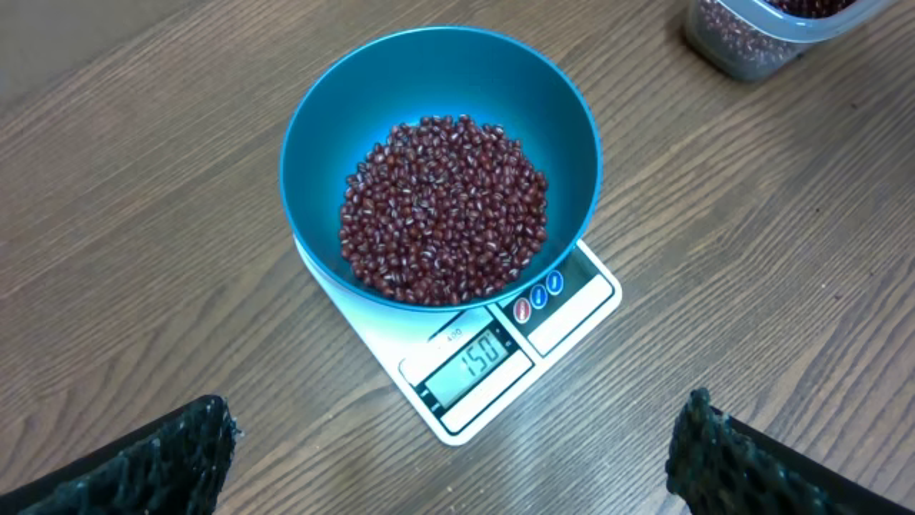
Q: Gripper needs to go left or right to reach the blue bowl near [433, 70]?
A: Left
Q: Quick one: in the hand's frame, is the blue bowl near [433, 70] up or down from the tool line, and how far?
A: Up 5.0 cm
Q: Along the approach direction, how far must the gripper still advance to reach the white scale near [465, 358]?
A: 16.4 cm
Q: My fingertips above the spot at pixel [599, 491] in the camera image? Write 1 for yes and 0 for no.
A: 1
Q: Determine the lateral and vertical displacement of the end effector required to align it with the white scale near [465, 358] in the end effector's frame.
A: Right 0.4 cm; down 11.2 cm
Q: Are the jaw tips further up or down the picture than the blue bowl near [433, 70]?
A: Down
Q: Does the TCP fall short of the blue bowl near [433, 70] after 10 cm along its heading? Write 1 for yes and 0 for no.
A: 1
